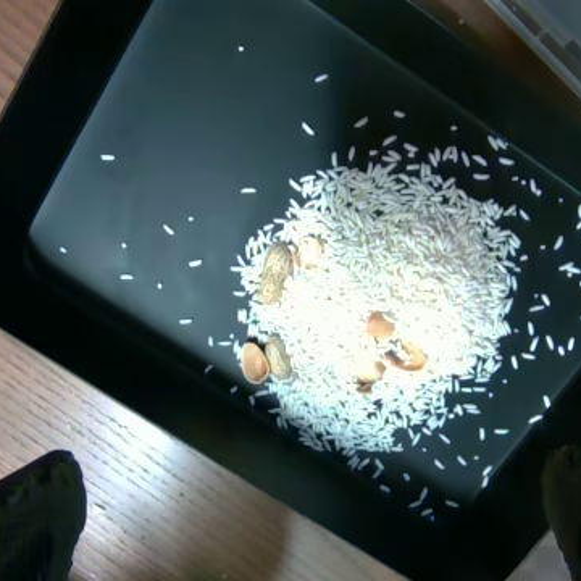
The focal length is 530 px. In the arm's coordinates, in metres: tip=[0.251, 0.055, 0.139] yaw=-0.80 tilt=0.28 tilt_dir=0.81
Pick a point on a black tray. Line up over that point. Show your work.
Black tray: pixel (212, 96)
Going straight down, the gripper lands at: (312, 310)
Gap right in the picture ≈ -0.043 m
Gap up in the picture ≈ 0.093 m
Picture right, in the arm's axes = (cos(yaw), sin(yaw)) = (cos(-0.80), sin(-0.80)) = (0.697, -0.717)
Picture up, in the arm's axes = (-sin(yaw), cos(yaw)) = (0.717, 0.697)
Move = gap right × picture right + gap up × picture up = -0.043 × (0.697, -0.717) + 0.093 × (0.717, 0.697) = (0.037, 0.096) m
Target = tip + move = (0.251, 0.055) + (0.037, 0.096) = (0.288, 0.151) m
Distance to move = √(0.037² + 0.096²) = 0.103 m
Lined up before the move (within 0.02 m)? 0.103 ≥ 0.02, so no
